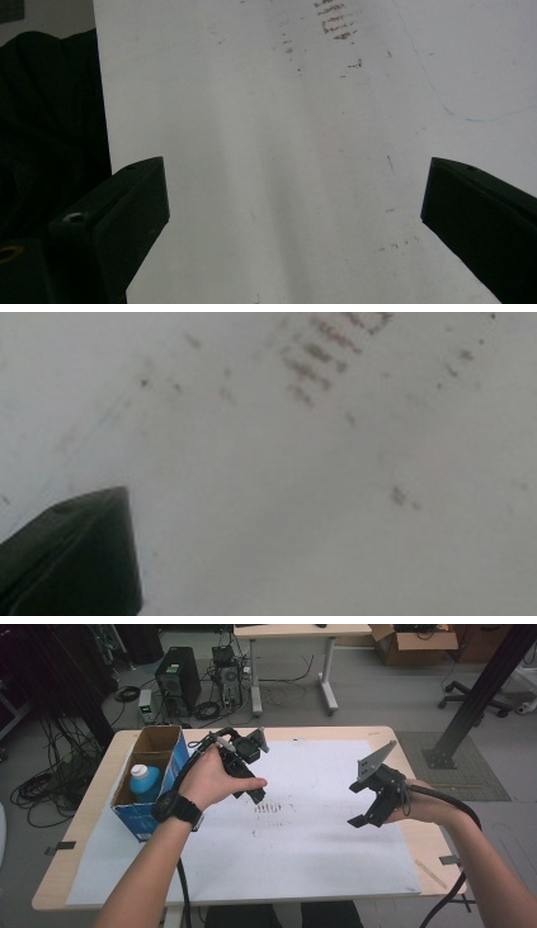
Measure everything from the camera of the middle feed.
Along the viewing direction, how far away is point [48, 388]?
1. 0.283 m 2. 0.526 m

1. 0.283 m

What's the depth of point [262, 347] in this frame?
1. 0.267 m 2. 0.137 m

1. 0.267 m

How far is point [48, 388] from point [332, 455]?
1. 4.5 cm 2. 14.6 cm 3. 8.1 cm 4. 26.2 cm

2. 14.6 cm

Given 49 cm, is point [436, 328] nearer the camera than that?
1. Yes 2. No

1. Yes

